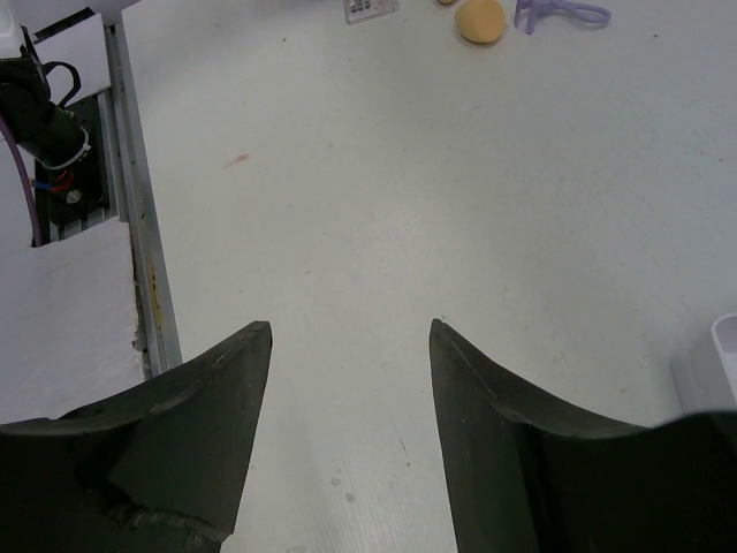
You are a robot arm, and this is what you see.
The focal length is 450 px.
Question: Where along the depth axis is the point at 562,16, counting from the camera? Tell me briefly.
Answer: That's 46.7 cm.

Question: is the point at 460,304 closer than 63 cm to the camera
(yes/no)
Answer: yes

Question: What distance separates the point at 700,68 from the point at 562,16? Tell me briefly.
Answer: My estimate is 14.5 cm.

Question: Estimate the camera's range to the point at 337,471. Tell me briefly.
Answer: Roughly 33.2 cm from the viewpoint.

